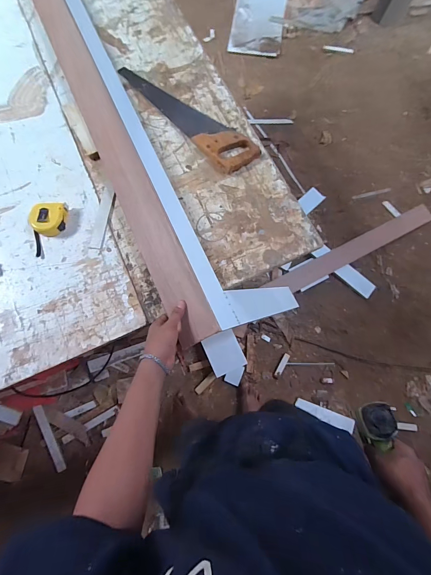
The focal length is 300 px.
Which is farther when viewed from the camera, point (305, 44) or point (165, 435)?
point (305, 44)

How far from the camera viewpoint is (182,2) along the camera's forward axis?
83.42 inches

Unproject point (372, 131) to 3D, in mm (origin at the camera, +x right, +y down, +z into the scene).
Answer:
(984, -986, 1928)

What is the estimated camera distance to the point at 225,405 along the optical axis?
4.439 ft

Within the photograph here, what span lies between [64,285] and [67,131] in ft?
1.384

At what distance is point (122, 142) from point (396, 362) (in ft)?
4.932

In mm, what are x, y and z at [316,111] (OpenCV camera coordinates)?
(603, -1061, 1826)

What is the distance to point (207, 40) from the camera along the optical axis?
200.3 cm

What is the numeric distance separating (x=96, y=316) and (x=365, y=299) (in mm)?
1330

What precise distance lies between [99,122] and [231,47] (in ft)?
5.890

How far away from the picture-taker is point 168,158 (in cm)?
75.2

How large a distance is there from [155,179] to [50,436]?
1295 millimetres

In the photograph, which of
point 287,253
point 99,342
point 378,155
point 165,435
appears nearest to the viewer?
point 99,342

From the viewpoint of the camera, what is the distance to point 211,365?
1.352 metres

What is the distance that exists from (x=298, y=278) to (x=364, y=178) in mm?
719

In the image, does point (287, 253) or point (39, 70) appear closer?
point (287, 253)

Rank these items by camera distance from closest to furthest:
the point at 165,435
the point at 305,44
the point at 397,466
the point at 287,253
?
the point at 397,466 < the point at 287,253 < the point at 165,435 < the point at 305,44

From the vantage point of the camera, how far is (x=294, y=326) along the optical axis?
1474 mm

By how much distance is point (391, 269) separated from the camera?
159.8cm

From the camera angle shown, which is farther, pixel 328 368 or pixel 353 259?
pixel 353 259

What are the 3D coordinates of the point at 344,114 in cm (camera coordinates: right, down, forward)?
(83.0, -112.5, 197.1)

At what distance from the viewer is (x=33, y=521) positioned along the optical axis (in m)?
1.262

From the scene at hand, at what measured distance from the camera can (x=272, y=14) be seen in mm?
2119
